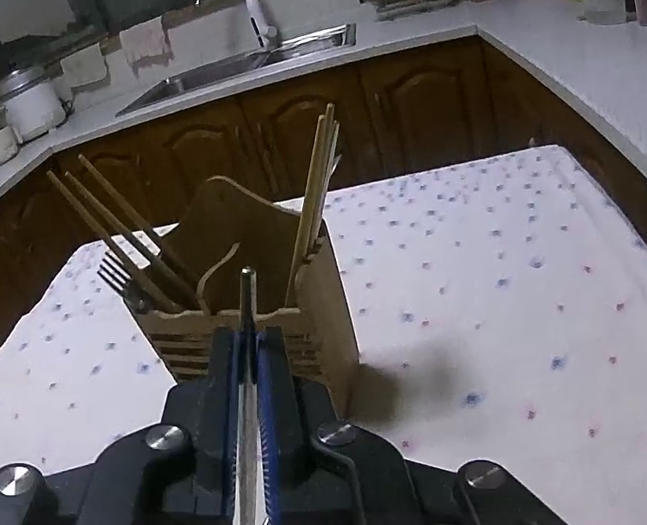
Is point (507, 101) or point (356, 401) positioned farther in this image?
point (507, 101)

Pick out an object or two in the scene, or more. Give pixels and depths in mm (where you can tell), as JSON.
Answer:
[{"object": "wooden utensil holder", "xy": [271, 259], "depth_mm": 362}, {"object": "fork", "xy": [121, 282], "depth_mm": 345}, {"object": "white flowered cloth", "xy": [546, 345], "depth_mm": 363}, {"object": "similar metal stick", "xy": [247, 298]}]

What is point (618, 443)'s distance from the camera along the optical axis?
271mm

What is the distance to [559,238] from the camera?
0.46m

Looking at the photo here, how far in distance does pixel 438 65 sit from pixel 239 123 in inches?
23.72

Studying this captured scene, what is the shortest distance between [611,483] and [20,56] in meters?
2.67

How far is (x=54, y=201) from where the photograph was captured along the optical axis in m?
1.47

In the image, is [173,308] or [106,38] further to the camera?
[106,38]

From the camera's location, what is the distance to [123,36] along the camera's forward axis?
1.71 meters

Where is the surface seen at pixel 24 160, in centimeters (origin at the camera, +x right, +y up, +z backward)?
(-100.5, 33.3, -139.4)

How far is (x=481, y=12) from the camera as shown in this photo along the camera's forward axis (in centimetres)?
125.5

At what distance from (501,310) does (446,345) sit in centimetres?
6.1

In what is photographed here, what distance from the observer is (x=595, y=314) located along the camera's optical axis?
0.37 metres

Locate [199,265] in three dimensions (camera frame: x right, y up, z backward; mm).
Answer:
(-100, -3, -385)

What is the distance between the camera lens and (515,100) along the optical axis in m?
1.01

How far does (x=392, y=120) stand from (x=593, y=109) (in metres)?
0.82

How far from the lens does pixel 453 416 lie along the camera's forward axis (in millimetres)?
340

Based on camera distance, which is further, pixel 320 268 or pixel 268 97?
pixel 268 97
